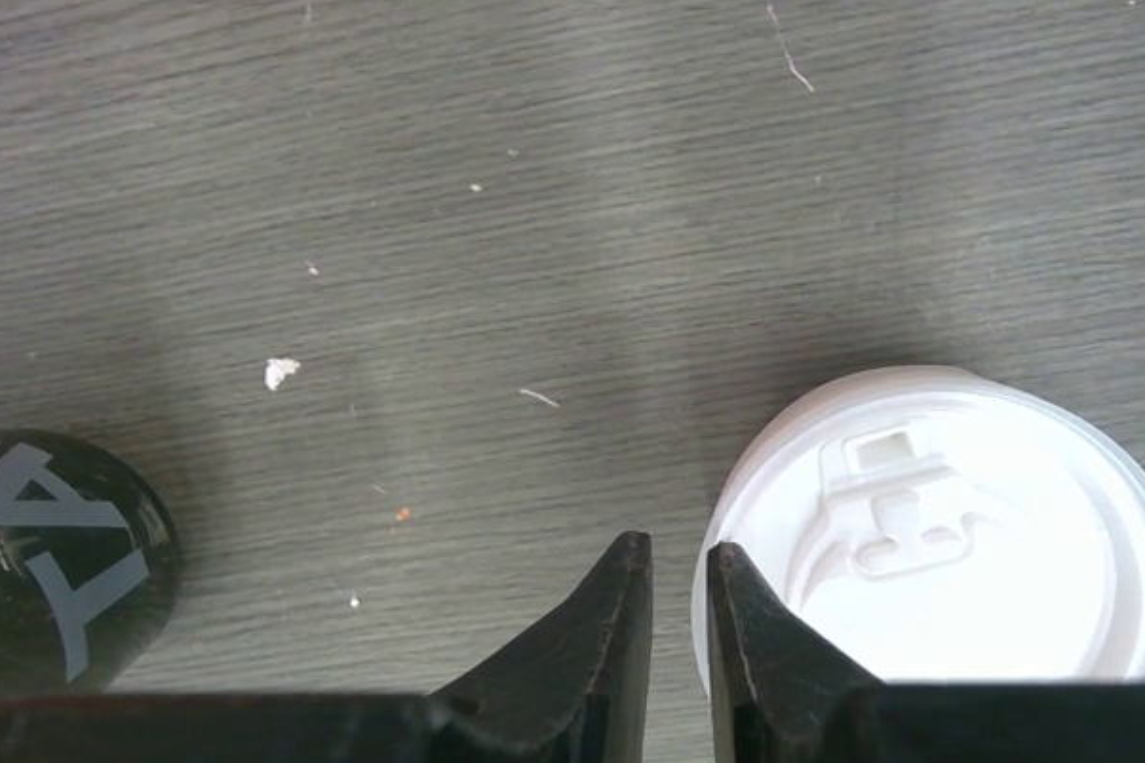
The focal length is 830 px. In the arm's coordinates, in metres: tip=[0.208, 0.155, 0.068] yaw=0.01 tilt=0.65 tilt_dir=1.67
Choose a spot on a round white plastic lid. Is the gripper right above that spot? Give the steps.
Round white plastic lid: pixel (953, 526)
Spot straight below the gripper: (695, 479)
Error right in the image ~ 0.053 m
Error up in the image ~ 0.003 m
Image right, in the arm's axes = (cos(yaw), sin(yaw)) = (cos(0.01), sin(0.01)) = (1.000, 0.010)
Image up, in the arm's axes = (-sin(yaw), cos(yaw)) = (-0.010, 1.000)
Move = error right * image right + error up * image up = 0.053 * (1.000, 0.010) + 0.003 * (-0.010, 1.000) = (0.053, 0.004) m
Goal = tip + move = (0.208, 0.155) + (0.053, 0.004) = (0.261, 0.159) m
Distance to move = sqrt(0.053**2 + 0.004**2) = 0.053 m
Lined up (within 0.02 m)? 0.053 >= 0.02, so no
